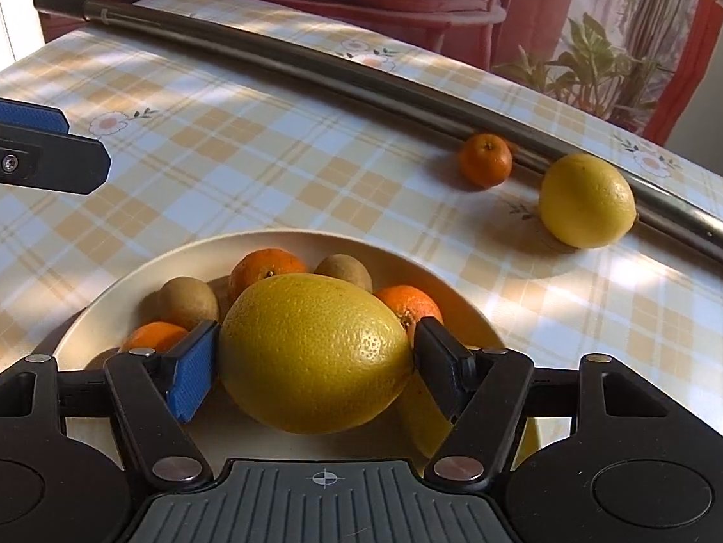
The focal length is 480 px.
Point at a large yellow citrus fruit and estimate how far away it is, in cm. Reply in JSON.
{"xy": [315, 355], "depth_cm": 11.4}
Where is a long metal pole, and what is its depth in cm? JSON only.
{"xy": [315, 69], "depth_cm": 35.3}
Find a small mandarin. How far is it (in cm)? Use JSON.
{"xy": [484, 159], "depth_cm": 28.3}
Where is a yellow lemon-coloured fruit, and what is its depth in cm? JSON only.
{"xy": [587, 201], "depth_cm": 23.4}
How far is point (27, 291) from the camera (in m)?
0.219
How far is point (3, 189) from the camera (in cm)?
27.1
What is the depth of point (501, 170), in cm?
28.2
